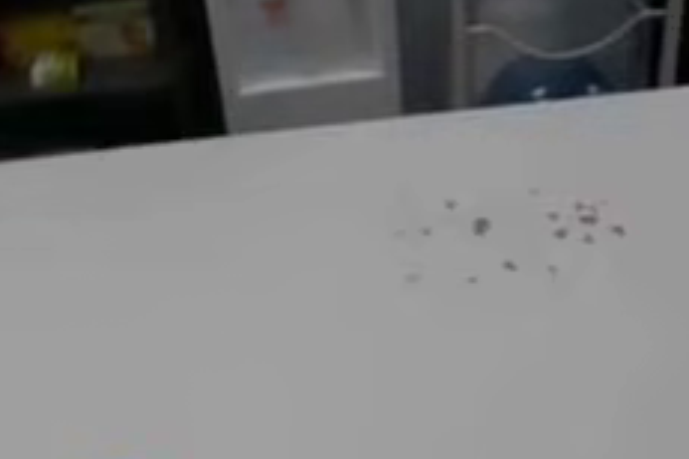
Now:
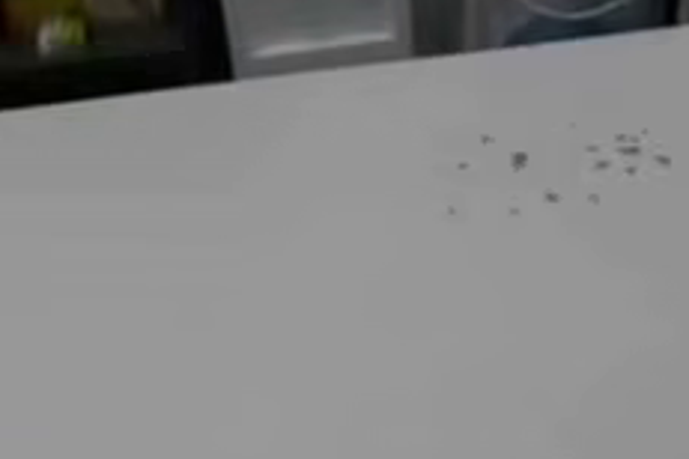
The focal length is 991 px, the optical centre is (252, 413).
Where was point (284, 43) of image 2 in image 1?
[274, 79]
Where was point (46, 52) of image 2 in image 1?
[38, 86]
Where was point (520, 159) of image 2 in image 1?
[483, 226]
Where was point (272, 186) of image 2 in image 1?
[250, 247]
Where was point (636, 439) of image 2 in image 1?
out of view
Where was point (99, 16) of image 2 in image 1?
[93, 51]
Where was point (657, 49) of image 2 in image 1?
[627, 113]
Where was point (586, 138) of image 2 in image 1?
[555, 204]
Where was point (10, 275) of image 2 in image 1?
out of view
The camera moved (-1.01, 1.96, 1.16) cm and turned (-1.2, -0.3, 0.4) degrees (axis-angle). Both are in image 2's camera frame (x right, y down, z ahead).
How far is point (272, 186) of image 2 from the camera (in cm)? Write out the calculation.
Same point in image 1: (250, 247)
Lens distortion: small
With the camera's turn undone = (250, 247) rotated by (1.2, 0.3, -0.4) degrees = (254, 226)
Parallax in y = 226 - 186 = 40 px
Pixels from centre = 226 - 413 = -187 px
Depth = (focal length · move down - pixels from centre · move ahead) / parallax = (991 · 1.96 - (-187) · 1.16) / 40 = (1942.36 - (-216.92)) / 40 = 2159.28 / 40 = 54.0 cm
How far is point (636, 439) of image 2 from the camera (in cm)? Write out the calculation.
Same point in image 1: out of view, so can't triangulate
Estimated depth ≈ 35.0 cm
